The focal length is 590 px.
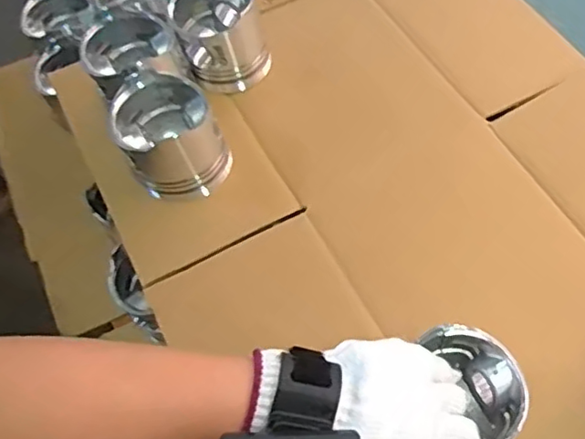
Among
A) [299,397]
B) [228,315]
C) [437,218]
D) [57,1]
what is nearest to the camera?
[299,397]

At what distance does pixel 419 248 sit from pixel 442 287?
0.160ft

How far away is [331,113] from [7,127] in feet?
1.50

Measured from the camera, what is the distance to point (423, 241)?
0.61 metres

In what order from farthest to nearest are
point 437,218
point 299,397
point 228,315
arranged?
point 437,218, point 228,315, point 299,397

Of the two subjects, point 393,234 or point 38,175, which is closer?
point 393,234

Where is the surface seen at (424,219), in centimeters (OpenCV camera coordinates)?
(14.3, 0.0, 61.2)

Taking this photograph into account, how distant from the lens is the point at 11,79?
846 millimetres

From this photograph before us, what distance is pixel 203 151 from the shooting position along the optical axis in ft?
1.84

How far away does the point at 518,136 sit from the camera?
1.951ft

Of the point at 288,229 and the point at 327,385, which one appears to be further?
the point at 288,229

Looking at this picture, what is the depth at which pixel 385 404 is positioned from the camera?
326 millimetres

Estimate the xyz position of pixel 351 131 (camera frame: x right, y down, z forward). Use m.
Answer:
(0.064, -0.090, 0.606)

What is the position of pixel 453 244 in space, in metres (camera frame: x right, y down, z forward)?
(0.172, 0.026, 0.606)

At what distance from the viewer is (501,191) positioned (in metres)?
0.59

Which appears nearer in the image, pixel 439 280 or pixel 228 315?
pixel 228 315

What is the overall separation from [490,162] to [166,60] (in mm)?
337

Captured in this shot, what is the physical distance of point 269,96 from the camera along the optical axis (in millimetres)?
641

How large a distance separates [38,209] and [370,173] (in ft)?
1.55

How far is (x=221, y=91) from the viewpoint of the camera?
0.68m

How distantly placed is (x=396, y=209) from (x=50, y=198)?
1.583ft

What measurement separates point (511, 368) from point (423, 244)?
0.24m

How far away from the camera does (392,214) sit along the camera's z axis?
0.62 m
